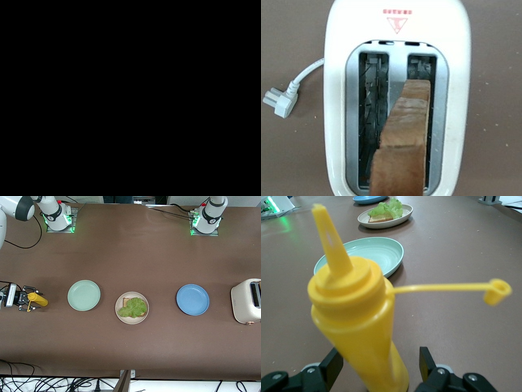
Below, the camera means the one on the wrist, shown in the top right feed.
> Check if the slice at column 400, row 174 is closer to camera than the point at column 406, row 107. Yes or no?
Yes
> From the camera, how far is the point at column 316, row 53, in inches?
Estimated at 16.7 inches.
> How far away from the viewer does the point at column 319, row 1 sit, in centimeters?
It's 41.0 centimeters away.
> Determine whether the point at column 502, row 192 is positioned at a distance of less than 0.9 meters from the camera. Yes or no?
Yes
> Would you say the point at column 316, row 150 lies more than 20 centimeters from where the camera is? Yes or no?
Yes
